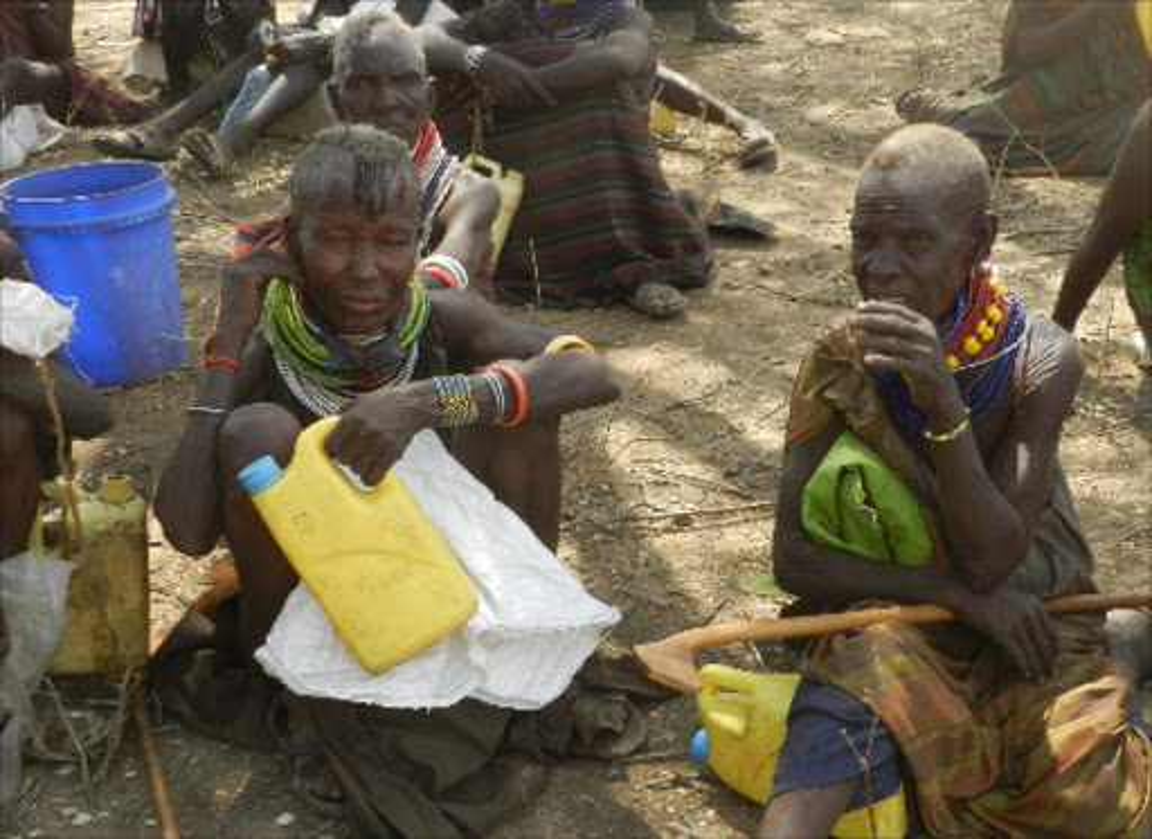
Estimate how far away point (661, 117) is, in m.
6.703
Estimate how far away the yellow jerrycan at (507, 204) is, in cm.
486.7
